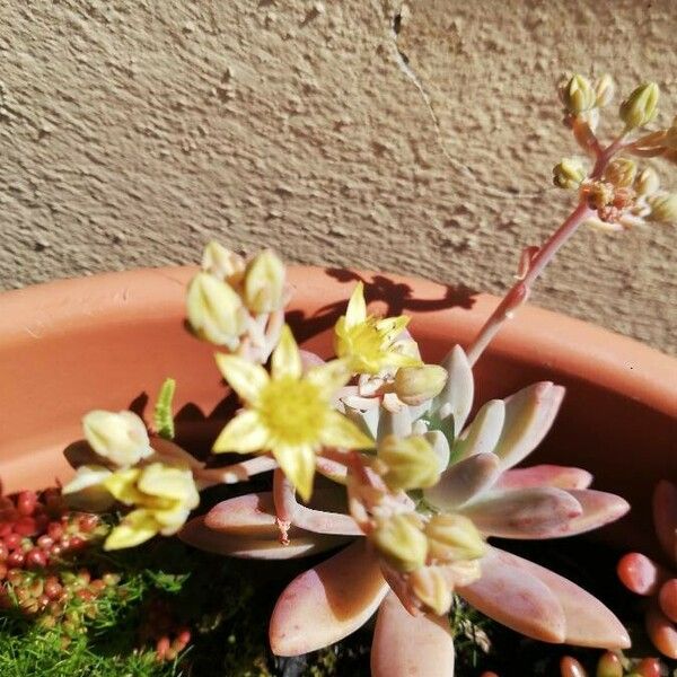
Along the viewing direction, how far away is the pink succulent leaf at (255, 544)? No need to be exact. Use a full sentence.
Relative to the camera, the pink succulent leaf at (255, 544) sits at a depth of 20cm.
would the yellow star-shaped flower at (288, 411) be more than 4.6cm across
No
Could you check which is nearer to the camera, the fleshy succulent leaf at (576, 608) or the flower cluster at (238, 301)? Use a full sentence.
Comparing the fleshy succulent leaf at (576, 608) with the flower cluster at (238, 301), the nearer to the camera is the flower cluster.
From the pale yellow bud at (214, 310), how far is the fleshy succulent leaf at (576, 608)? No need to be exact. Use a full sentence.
The real-world distance between the pale yellow bud at (214, 310) and the fleshy succulent leaf at (576, 608) is approximately 8cm.
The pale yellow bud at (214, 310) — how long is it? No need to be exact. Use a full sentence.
The length of the pale yellow bud at (214, 310) is about 1cm.
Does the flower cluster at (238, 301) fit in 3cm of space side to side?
Yes
